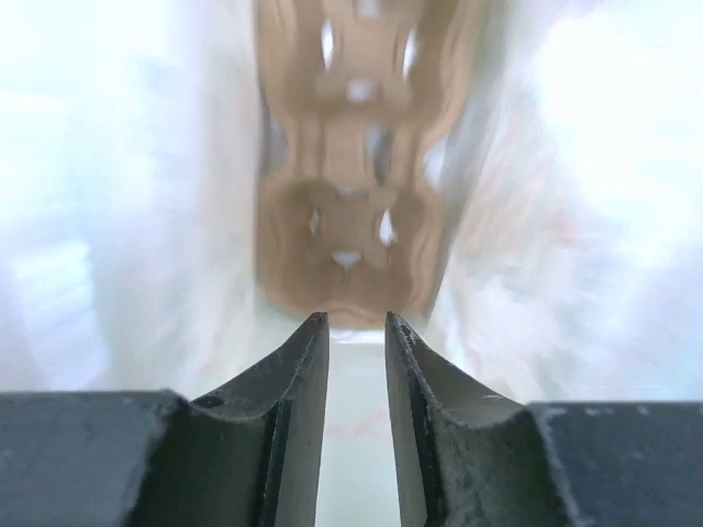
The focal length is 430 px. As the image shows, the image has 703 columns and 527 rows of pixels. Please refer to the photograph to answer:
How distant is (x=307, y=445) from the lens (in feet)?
0.297

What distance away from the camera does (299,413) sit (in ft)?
0.264

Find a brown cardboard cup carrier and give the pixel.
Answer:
[346,165]

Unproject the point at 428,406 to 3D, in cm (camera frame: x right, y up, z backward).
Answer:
(1.1, -2.2, -7.0)

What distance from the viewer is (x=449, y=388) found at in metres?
0.082

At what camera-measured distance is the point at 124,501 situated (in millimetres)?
29

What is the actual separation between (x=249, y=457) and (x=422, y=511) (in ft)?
0.121

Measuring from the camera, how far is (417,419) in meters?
0.070

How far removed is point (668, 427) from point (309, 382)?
0.233ft

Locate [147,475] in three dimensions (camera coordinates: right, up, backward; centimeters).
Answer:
(-1.6, -1.5, -3.2)

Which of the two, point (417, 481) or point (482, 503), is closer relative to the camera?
point (482, 503)

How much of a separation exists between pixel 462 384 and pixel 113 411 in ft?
0.213

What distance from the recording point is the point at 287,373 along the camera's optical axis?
0.296ft

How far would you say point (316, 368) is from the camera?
108 mm

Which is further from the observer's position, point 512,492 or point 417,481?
point 417,481

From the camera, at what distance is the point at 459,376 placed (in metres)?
0.089

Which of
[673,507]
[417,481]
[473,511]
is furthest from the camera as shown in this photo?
[417,481]
